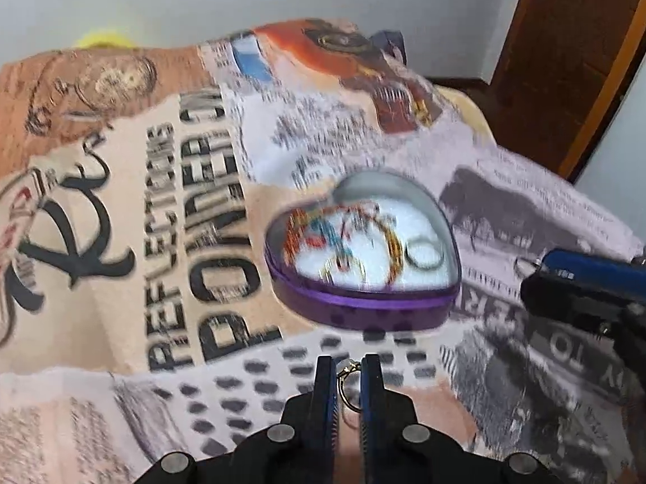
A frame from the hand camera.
Planning a pinch grasp: is the purple heart-shaped tin narrower than the 2.3in finger gap?
no

closer one? the purple heart-shaped tin / the wooden door
Tell me briefly.
The purple heart-shaped tin is the nearer one.

For the log: distance between the wooden door located at (591, 31) and the purple heart-shaped tin located at (378, 305)? Tell me briefly.
About 76.7in, straight-line.

